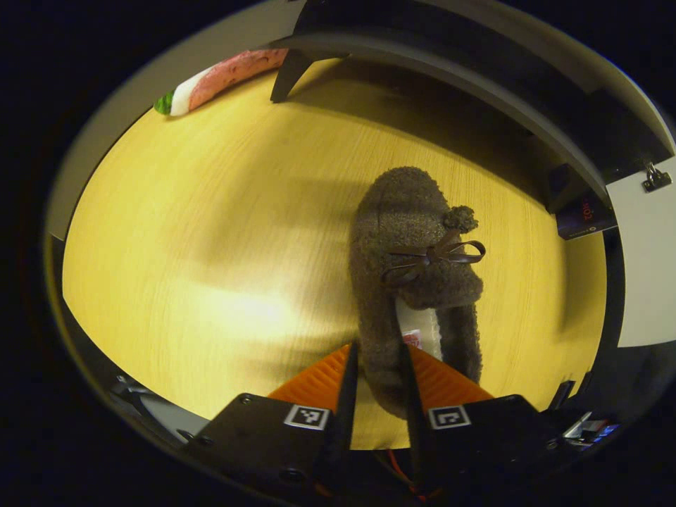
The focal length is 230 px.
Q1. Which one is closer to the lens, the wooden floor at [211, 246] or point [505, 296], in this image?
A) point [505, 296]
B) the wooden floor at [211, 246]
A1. B

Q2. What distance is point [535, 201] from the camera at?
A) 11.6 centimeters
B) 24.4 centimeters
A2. B

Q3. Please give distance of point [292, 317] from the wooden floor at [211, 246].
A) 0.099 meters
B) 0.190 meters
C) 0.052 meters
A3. A

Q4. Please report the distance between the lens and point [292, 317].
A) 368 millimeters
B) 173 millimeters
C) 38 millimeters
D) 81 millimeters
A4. B

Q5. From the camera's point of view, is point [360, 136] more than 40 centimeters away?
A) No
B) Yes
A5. A

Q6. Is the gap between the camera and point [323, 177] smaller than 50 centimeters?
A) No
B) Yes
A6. B

